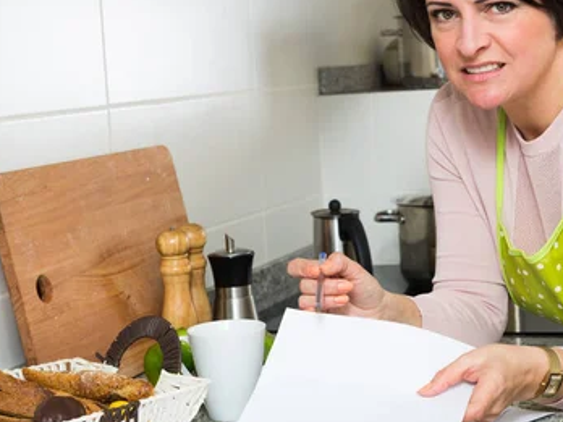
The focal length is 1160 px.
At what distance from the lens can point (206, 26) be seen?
205cm

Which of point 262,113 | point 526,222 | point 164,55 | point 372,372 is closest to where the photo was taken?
point 372,372

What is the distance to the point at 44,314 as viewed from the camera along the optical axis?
5.11 ft

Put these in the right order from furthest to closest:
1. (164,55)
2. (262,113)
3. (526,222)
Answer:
(262,113) → (164,55) → (526,222)

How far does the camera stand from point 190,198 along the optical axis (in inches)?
79.1

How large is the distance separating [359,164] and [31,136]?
41.0 inches

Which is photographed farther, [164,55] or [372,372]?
[164,55]

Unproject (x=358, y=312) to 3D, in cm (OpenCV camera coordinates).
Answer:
(10, 13, 152)

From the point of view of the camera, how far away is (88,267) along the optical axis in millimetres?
1660

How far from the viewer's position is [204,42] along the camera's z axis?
2048 mm

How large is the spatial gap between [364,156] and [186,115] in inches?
24.7

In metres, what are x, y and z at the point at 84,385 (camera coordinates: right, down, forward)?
(-0.23, 0.20, 1.33)

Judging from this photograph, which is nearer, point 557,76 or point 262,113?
point 557,76

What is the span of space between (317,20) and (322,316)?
4.25ft

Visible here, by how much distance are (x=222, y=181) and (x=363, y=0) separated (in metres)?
0.78

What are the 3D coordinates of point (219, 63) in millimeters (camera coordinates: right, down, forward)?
(-113, -266, 2096)

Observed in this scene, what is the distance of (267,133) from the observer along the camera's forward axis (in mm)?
2291

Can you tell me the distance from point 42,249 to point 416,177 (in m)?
1.12

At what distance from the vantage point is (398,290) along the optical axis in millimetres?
2251

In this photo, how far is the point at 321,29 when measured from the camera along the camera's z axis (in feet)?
8.17

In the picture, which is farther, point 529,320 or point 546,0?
point 529,320

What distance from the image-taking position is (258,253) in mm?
2233

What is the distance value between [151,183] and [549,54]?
671 mm
